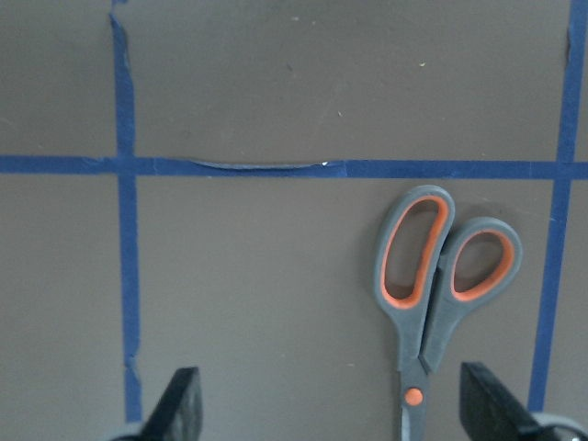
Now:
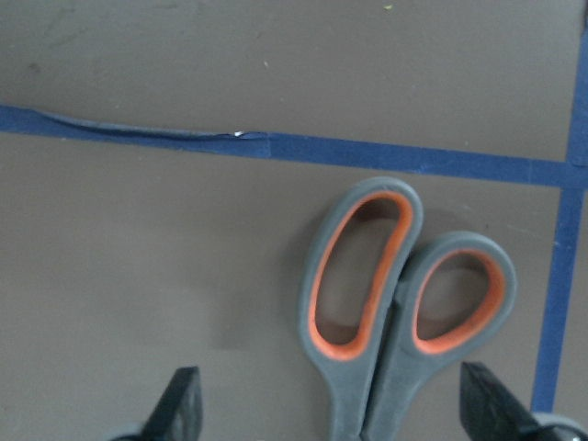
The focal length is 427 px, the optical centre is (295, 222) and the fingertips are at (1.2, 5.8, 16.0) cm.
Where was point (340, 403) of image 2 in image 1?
[403, 336]
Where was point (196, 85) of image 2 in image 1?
[294, 133]
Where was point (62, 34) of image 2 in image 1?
[203, 106]
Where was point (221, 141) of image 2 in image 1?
[313, 169]
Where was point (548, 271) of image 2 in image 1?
[546, 239]
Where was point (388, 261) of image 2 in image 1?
[432, 242]
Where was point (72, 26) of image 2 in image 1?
[209, 100]
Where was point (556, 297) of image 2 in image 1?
[552, 256]
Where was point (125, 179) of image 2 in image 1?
[251, 200]
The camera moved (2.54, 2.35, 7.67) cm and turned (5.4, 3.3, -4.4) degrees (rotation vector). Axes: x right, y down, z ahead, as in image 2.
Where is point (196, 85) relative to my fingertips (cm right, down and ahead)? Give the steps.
Same point in image 1: (294, 133)
Lens distortion: small
Without the rotation = (294, 133) rotated by (-5.4, -3.3, 4.4) degrees = (275, 173)
Parallax in y = 173 - 85 = 88 px
Pixels from centre = 173 - 222 = -49 px
Depth = (focal length × move down - pixels from centre × move ahead) / parallax = (427 × 2.35 - (-49) × 7.67) / 88 = (1003.45 - (-375.83)) / 88 = 1379.28 / 88 = 15.7 cm
Right of the camera = (x - centre x) × depth / focal length = (196 - 295) × 15.7 / 427 = -3.6 cm
Down from the camera = (y - centre y) × depth / focal length = (85 - 222) × 15.7 / 427 = -5.0 cm
Offset = (right, down, depth) - fingertips = (-3.6, -5.0, 15.7) - (1.2, 5.8, 16.0) = (-4.8, -10.8, -0.3) cm
Between the fingers? no
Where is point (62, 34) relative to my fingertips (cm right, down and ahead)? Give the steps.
Same point in image 1: (203, 106)
Lens distortion: small
Without the rotation = (203, 106) rotated by (-5.4, -3.3, 4.4) degrees = (187, 139)
Parallax in x = 187 - 62 = 125 px
Pixels from centre = 187 - 295 = -108 px
Depth = (focal length × move right - pixels from centre × move ahead) / parallax = (427 × 2.54 - (-108) × 7.67) / 125 = (1084.58 - (-828.36)) / 125 = 1912.94 / 125 = 15.3 cm
Right of the camera = (x - centre x) × depth / focal length = (62 - 295) × 15.3 / 427 = -8.3 cm
Down from the camera = (y - centre y) × depth / focal length = (34 - 222) × 15.3 / 427 = -6.7 cm
Offset = (right, down, depth) - fingertips = (-8.3, -6.7, 15.3) - (1.2, 5.8, 16.0) = (-9.5, -12.5, -0.7) cm
Between the fingers? no
